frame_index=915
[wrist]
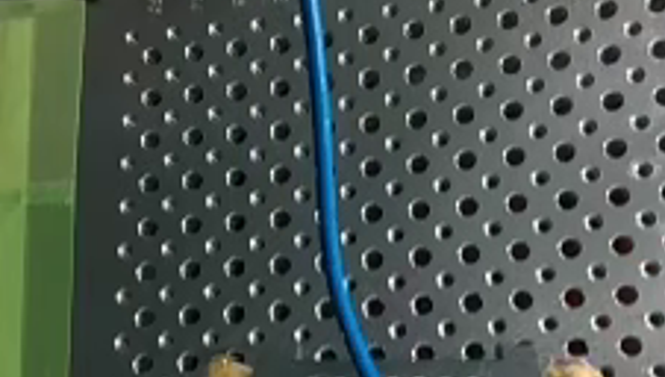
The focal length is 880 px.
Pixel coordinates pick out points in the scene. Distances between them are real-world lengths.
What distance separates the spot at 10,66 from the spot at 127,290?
125 millimetres
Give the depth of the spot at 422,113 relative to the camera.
377 millimetres
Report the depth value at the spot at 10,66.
431 millimetres
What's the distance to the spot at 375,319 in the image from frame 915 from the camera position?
358 millimetres
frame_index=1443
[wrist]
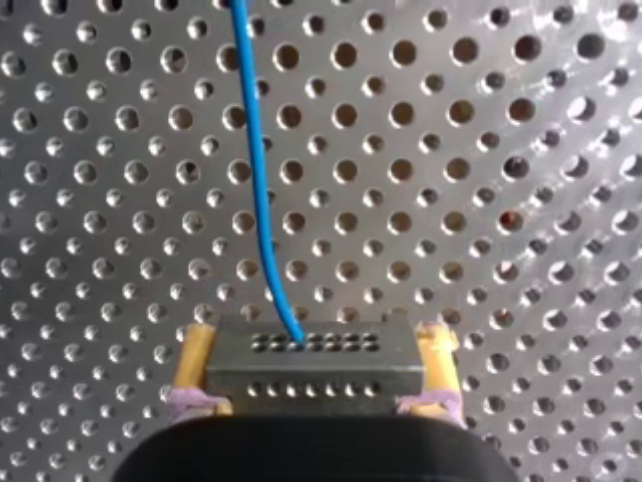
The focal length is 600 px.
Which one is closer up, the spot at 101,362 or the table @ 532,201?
The table @ 532,201
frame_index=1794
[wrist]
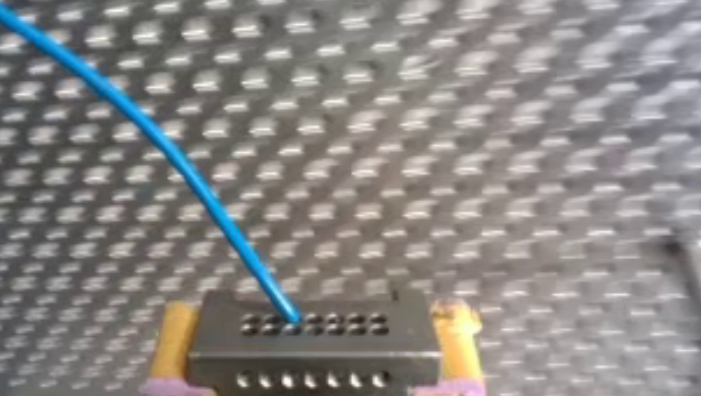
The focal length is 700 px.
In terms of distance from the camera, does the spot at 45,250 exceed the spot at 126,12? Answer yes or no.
Yes
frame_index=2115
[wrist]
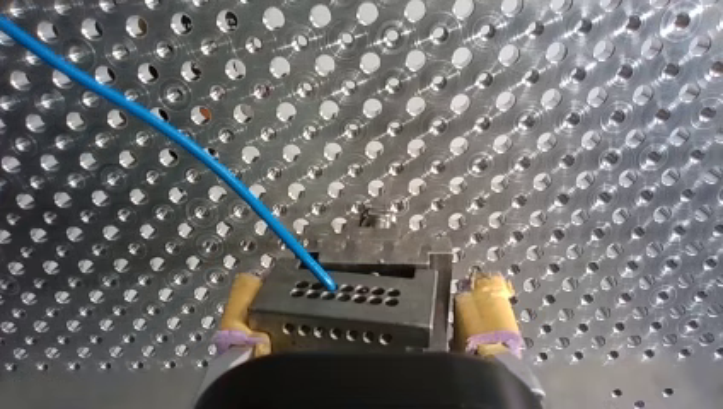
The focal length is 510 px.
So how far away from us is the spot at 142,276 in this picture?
284 millimetres
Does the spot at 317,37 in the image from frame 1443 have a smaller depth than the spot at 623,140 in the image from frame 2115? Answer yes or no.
Yes
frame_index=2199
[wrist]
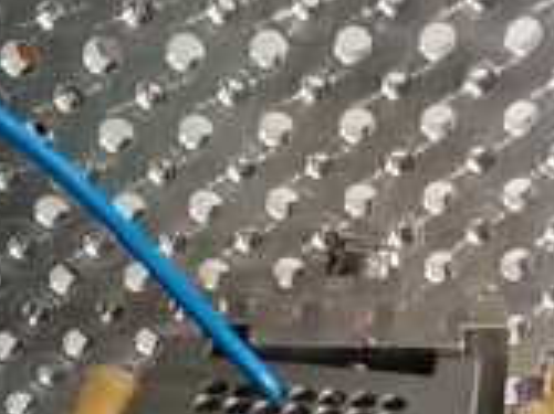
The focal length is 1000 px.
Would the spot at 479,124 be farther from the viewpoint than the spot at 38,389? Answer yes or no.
No
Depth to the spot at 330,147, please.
249 millimetres
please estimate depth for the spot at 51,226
265 millimetres
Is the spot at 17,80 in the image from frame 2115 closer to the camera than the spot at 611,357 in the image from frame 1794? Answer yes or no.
Yes
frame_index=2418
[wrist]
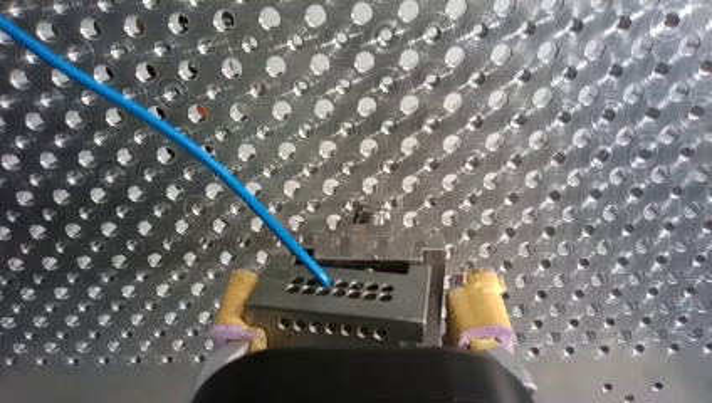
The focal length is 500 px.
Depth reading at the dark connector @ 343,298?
145 millimetres
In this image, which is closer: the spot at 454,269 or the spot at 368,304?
The spot at 368,304
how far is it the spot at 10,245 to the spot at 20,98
87 millimetres
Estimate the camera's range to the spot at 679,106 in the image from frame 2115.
231 millimetres
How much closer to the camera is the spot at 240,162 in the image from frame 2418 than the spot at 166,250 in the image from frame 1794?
70 millimetres
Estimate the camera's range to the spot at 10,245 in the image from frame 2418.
279 millimetres
